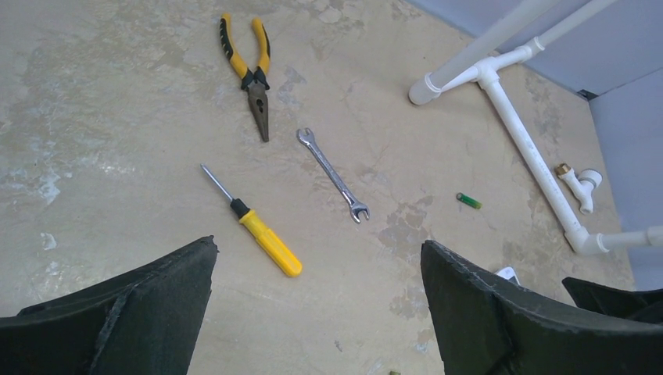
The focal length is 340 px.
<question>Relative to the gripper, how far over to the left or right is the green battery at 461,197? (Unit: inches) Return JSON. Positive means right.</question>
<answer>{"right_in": 8}</answer>
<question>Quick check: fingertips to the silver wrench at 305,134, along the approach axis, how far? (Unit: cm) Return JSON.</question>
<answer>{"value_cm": 24}</answer>
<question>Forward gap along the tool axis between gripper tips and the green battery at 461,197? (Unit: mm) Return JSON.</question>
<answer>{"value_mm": 243}</answer>
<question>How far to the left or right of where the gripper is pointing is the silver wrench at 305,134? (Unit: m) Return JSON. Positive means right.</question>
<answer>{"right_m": -0.03}</answer>
